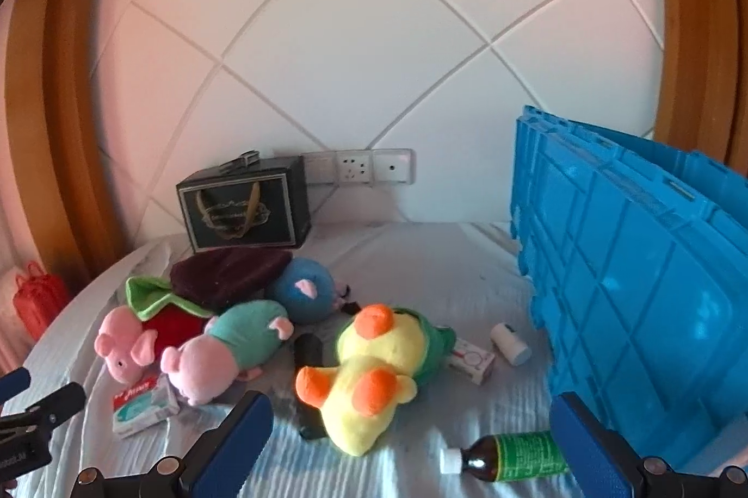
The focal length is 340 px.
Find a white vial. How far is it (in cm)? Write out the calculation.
Position in the image: (511, 352)
Edges: (492, 327), (526, 361)
Span in pixels = √((526 - 492)² + (361 - 327)²) = 48 px
True span ≈ 6.4 cm
Depth = focal length · true span / span in pixels = 340 · 6.4 / 48 = 45.3 cm
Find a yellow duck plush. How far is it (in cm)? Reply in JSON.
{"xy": [375, 376], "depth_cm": 29.6}
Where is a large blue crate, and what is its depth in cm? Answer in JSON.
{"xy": [663, 305], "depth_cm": 13.6}
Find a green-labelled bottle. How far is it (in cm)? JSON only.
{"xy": [511, 458], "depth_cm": 27.4}
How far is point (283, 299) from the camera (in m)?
0.425
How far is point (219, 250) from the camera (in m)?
0.451
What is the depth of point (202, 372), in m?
0.318
